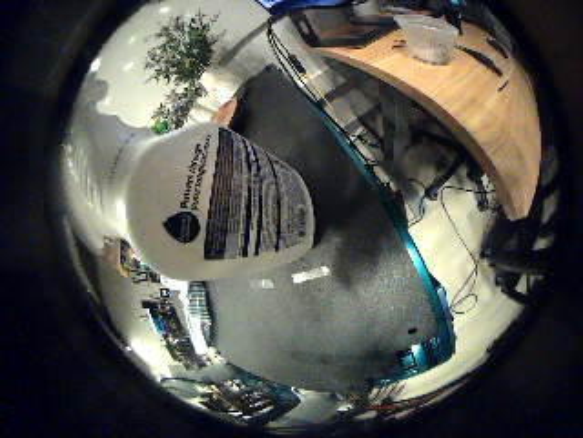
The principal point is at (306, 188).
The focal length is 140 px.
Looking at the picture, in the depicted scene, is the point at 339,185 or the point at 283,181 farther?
the point at 339,185

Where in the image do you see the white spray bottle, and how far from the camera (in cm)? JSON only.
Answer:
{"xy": [217, 205], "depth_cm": 5.8}

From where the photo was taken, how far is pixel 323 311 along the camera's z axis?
0.357 ft

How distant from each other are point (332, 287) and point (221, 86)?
53.1cm

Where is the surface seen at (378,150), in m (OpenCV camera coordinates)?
(0.497, -0.264, 0.932)

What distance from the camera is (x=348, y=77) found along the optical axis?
0.608 metres

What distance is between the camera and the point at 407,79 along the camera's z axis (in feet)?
0.480

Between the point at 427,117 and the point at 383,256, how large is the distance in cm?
123.7

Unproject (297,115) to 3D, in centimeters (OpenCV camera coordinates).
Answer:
(-2.1, -11.5, 20.8)

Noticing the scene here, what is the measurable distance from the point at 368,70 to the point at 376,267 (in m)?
0.322

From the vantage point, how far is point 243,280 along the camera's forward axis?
168 millimetres

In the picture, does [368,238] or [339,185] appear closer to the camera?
[368,238]

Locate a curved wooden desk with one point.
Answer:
[474,101]

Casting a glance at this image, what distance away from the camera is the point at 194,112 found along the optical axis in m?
0.332

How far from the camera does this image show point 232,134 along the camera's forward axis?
89mm

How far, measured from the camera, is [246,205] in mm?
74

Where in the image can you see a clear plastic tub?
(429, 37)

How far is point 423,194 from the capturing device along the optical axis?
716mm

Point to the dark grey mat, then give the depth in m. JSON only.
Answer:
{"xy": [347, 302], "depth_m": 0.103}

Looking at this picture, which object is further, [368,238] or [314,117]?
[314,117]

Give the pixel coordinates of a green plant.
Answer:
[181,64]

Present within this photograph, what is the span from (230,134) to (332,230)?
123 millimetres
